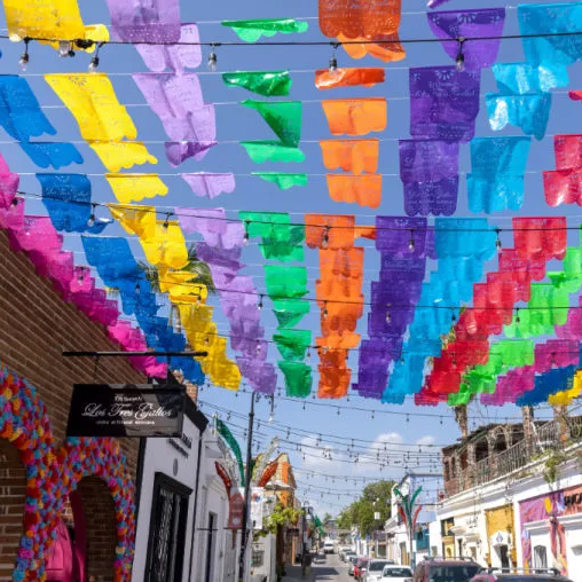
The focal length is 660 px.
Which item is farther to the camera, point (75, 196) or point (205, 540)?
point (205, 540)

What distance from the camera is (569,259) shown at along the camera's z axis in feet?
29.5

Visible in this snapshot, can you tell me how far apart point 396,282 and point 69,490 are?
502cm

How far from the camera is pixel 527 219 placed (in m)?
8.37

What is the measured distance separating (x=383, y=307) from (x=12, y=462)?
573 cm

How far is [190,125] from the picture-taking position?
6.05m

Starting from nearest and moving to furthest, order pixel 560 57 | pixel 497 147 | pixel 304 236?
pixel 560 57 < pixel 497 147 < pixel 304 236

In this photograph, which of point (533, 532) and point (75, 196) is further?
point (533, 532)

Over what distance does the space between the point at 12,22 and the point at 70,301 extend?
376 centimetres

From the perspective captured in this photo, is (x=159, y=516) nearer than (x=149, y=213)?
No

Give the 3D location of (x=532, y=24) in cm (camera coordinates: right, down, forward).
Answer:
(189, -210, 533)

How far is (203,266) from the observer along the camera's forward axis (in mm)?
11557

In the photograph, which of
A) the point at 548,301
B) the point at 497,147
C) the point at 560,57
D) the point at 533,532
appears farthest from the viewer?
the point at 533,532

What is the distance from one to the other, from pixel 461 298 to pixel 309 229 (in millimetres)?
3089

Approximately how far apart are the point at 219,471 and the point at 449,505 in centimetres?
1714

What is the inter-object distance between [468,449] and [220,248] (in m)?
29.7

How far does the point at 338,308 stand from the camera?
9935mm

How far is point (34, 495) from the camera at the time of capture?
6.18 meters

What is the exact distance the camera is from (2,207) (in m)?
5.86

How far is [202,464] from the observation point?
1602 centimetres

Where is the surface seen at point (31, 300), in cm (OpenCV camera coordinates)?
(-269, 10, 667)

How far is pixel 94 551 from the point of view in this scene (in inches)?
344

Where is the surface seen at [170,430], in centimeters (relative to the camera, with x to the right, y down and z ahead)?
(-125, 143, 675)
